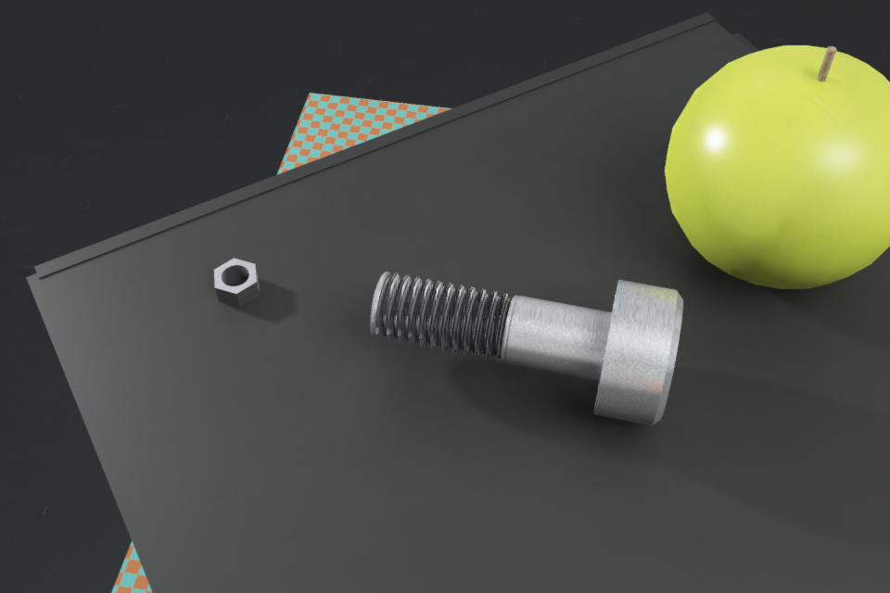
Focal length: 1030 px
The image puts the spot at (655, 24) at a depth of 1.94 m.
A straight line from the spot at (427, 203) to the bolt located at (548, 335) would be 0.09 m long.
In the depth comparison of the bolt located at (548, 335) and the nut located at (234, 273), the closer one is the bolt.
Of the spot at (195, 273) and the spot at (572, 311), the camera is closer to the spot at (572, 311).
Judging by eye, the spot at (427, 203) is 0.35 m from the camera.
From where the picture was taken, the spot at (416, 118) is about 0.87 m away.
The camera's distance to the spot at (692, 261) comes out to 0.33 m.
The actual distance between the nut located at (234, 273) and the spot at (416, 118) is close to 0.57 m.
